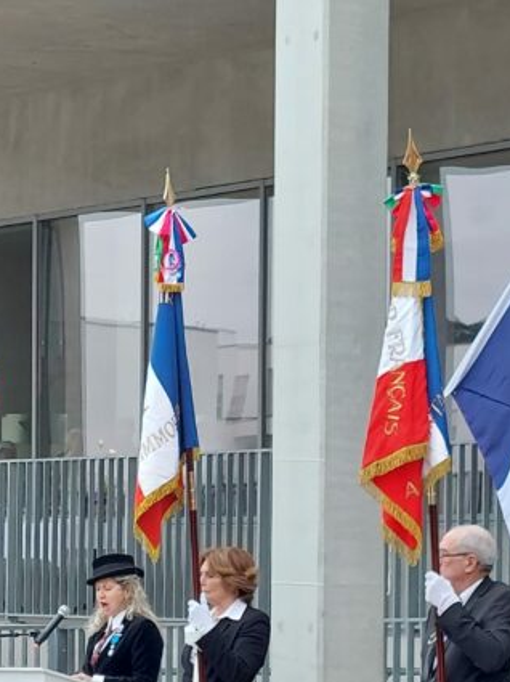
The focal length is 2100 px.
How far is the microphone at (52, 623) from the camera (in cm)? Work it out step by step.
Edge pixels: (68, 607), (35, 644)
Actual size across the line of sight: about 25.3 cm
Apparent size = sqrt((68 - 35)^2 + (644 - 607)^2) = 50 px
Distance = focal length * actual size / apparent size = 2100 * 25.3 / 50 = 1062.6 cm
